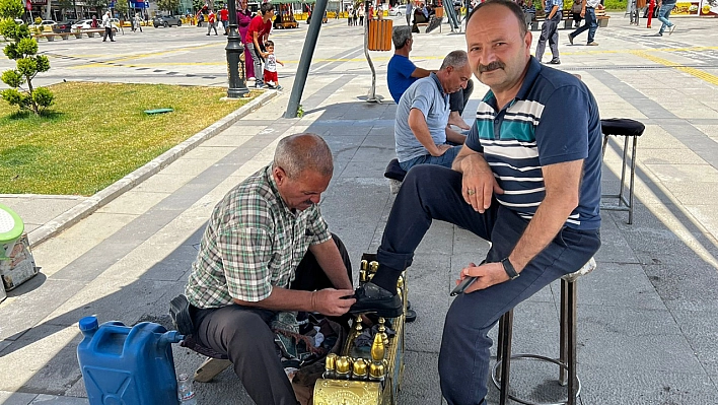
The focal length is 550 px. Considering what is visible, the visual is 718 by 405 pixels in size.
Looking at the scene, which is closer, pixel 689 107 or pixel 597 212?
pixel 597 212

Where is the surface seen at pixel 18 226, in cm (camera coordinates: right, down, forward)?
(-213, 15, 342)

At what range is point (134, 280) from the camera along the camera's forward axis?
12.0 feet

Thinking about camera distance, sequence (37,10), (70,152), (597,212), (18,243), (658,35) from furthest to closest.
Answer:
(37,10) → (658,35) → (70,152) → (18,243) → (597,212)

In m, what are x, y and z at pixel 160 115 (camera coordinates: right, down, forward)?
(-3.23, -1.42, 8.91)

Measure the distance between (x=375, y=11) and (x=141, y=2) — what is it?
2142 inches

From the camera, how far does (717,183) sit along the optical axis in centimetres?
498

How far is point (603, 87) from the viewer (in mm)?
9836

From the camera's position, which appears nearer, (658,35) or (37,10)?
(658,35)

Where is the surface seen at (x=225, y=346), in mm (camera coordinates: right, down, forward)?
(-501, 541, 2051)

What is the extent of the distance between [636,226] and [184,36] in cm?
3398

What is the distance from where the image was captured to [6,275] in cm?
349

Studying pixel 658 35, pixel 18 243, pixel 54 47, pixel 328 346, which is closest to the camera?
pixel 328 346

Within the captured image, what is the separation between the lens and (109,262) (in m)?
3.96

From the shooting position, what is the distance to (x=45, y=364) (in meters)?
2.79

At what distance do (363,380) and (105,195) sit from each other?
4128mm

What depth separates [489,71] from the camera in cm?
191

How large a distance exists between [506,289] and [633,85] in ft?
31.1

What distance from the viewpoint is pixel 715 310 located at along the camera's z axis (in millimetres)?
3033

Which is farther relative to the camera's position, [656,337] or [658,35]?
[658,35]

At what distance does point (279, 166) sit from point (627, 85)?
9.64 meters

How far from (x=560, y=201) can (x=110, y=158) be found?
5926 mm

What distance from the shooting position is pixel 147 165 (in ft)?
19.8
